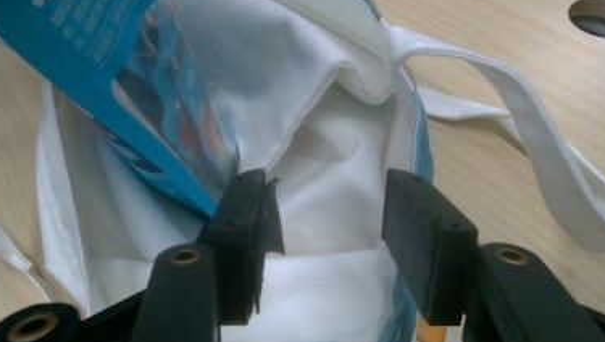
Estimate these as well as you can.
1. Let me know the depth of the surface at (263, 333). In meters, please.
0.195
2. Please report the distance between the lens and the surface at (602, 50). In meters, please.
0.263
3. Answer this for the image: the surface at (347, 304) closer to the camera than the surface at (260, 142)?
yes
4. Work out how far the surface at (171, 263) is from the camera's viewpoint. In meters, please.
0.065
5. I need to know which is nearer the camera, the surface at (500, 252) or the surface at (283, 262).
surface at (500, 252)
6. how far is the surface at (283, 262) from the surface at (260, 142) in real life
In meters, please.
0.080
